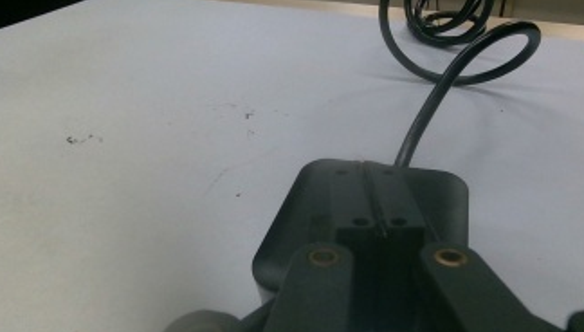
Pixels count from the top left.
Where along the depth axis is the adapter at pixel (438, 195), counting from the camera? 11.5 cm
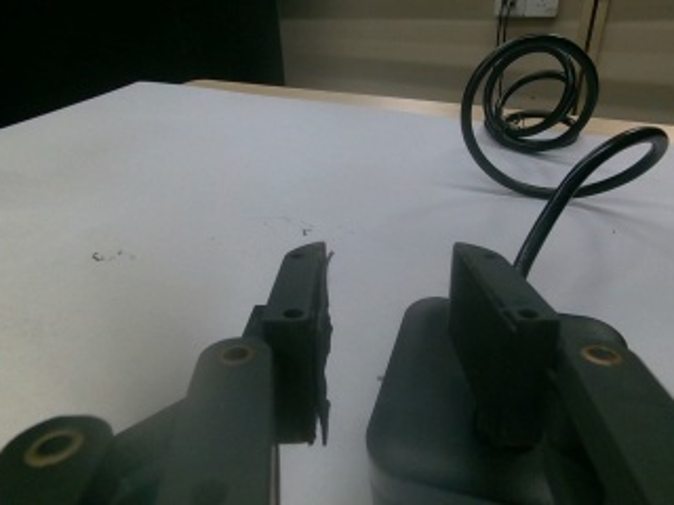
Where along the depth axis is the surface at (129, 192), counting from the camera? 35.6 cm
